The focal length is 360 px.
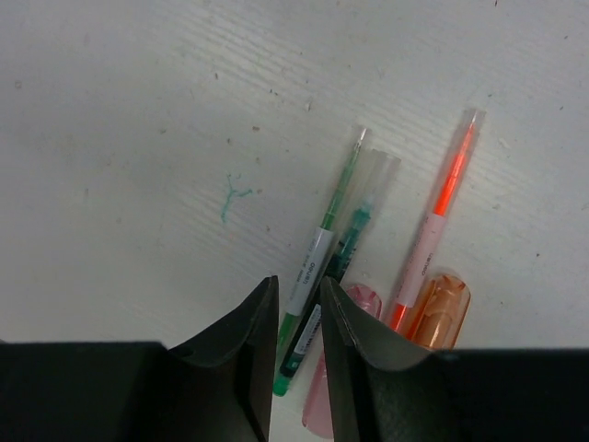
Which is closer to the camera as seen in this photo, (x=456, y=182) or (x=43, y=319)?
(x=456, y=182)

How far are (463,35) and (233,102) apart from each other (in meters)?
0.114

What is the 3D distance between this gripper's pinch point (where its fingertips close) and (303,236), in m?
0.043

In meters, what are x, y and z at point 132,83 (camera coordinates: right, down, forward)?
(-0.088, -0.075, 0.188)

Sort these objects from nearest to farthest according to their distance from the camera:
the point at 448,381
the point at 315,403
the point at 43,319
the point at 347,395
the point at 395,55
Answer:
the point at 448,381 → the point at 347,395 → the point at 395,55 → the point at 315,403 → the point at 43,319

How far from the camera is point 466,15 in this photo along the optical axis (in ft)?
0.543

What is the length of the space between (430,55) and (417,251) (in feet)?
0.308

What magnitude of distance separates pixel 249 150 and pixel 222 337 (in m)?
0.122

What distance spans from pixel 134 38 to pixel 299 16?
85 mm

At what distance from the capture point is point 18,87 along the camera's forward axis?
19.5 cm

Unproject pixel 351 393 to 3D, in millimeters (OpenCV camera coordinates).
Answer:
(9, 31, 68)

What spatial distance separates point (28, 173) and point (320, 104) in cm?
16.8

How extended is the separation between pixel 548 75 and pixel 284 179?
13.3cm

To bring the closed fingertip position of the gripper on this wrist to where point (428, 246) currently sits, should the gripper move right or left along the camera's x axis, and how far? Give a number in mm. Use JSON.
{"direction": "right", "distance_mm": 63}

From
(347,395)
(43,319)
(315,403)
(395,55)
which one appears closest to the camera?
(347,395)

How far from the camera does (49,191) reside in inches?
7.97

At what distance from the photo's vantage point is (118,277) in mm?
206

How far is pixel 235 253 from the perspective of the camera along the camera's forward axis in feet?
0.642

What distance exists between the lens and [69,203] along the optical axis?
202mm

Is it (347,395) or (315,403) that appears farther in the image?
(315,403)

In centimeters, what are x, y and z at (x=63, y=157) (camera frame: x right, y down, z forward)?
(-13.2, -3.8, 19.9)

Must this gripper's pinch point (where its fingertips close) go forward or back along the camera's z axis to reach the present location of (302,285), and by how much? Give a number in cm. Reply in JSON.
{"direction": "forward", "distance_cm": 4.1}

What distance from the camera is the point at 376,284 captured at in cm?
19.0

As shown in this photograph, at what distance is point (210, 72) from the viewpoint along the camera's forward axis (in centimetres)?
18.2

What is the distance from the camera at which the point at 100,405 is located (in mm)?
31

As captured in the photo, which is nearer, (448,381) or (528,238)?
(448,381)

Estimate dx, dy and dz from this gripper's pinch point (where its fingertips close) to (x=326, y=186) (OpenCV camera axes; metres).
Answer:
(0.014, -0.038, 0.036)
